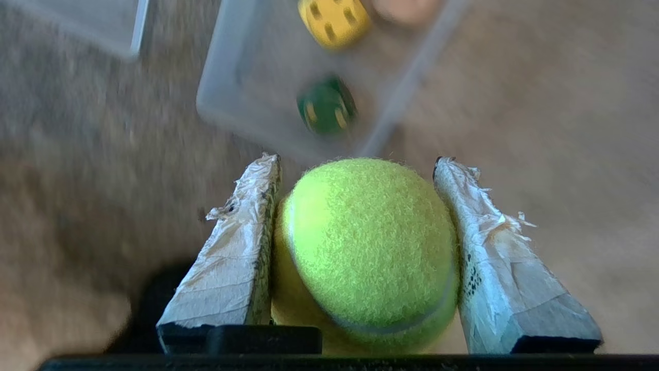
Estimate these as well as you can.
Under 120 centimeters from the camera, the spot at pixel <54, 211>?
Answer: Yep
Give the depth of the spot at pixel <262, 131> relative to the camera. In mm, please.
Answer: Around 419 millimeters
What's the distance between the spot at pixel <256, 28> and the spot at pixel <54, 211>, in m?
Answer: Around 0.437 meters
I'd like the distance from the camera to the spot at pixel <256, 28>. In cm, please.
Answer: Around 35.8 centimeters
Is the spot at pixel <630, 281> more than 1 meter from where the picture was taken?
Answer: Nope
